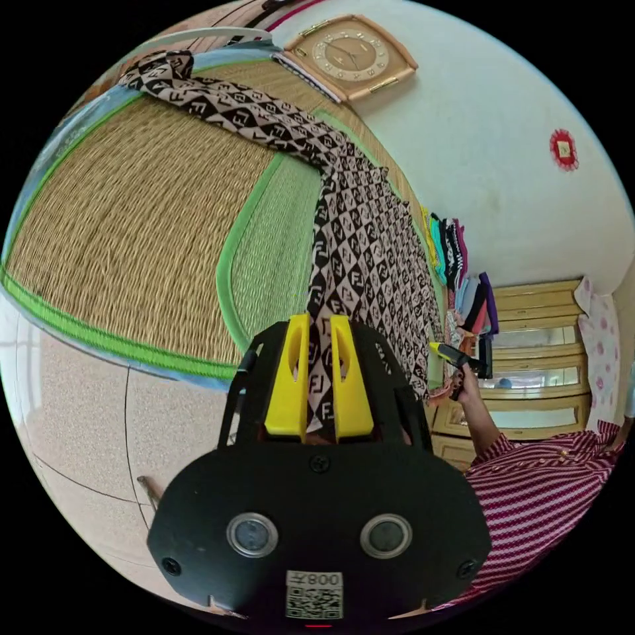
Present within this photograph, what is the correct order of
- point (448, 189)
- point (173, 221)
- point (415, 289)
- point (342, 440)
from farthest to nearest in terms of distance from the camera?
point (448, 189) → point (415, 289) → point (173, 221) → point (342, 440)

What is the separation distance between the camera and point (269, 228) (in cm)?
19.4

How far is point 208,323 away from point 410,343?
456 millimetres

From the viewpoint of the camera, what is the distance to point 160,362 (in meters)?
0.112

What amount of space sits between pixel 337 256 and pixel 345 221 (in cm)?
9.6

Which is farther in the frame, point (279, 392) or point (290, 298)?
point (290, 298)

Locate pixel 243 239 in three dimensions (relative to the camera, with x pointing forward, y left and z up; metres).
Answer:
(0.170, 0.080, 0.087)

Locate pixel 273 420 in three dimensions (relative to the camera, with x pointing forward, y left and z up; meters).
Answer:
(0.065, 0.019, -0.037)

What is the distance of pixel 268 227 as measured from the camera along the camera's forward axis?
0.632 ft

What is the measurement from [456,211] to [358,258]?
1.091 m

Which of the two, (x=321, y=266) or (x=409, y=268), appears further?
(x=409, y=268)

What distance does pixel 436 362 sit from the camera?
0.748 m

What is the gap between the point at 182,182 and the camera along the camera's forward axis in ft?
0.400

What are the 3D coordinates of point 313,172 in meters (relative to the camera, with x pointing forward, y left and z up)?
(0.255, 0.014, 0.258)

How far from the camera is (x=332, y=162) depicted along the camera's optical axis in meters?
0.279

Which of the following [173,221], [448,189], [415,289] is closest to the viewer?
[173,221]

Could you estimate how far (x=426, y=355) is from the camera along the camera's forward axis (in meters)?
0.530

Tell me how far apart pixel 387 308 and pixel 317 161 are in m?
0.306

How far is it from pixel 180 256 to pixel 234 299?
0.209 ft

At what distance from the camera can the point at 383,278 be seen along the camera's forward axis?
36.9 cm

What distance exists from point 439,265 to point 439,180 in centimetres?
46.9

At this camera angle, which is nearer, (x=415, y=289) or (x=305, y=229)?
(x=305, y=229)

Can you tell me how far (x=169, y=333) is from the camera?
11.9 centimetres
